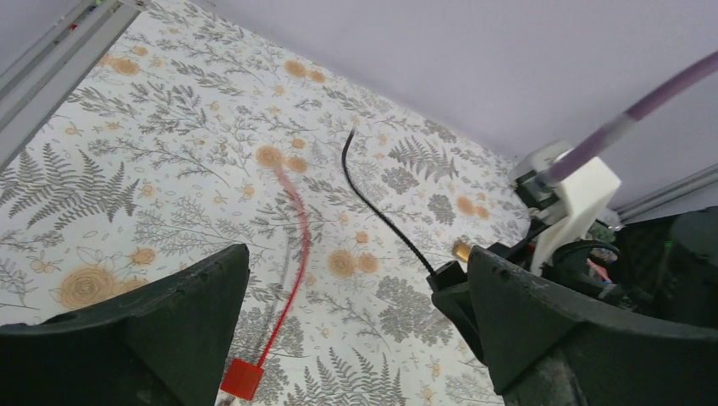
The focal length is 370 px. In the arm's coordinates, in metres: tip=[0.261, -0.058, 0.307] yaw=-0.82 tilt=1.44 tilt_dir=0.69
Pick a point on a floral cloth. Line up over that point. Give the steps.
Floral cloth: pixel (140, 186)
Where the gripper would land: (231, 359)
Gap right in the picture ≈ -0.135 m
Gap up in the picture ≈ 0.176 m
Picture right, in the arm's axes = (cos(yaw), sin(yaw)) = (cos(-0.82), sin(-0.82)) = (0.682, -0.731)
Picture up, in the arm's axes = (-sin(yaw), cos(yaw)) = (0.731, 0.682)
Move = gap right × picture right + gap up × picture up = -0.135 × (0.682, -0.731) + 0.176 × (0.731, 0.682) = (0.037, 0.219) m
Goal = tip + move = (0.261, -0.058) + (0.037, 0.219) = (0.298, 0.161) m
Distance to move = √(0.037² + 0.219²) = 0.222 m
Lined up before the move (within 0.02 m)? 0.222 ≥ 0.02, so no
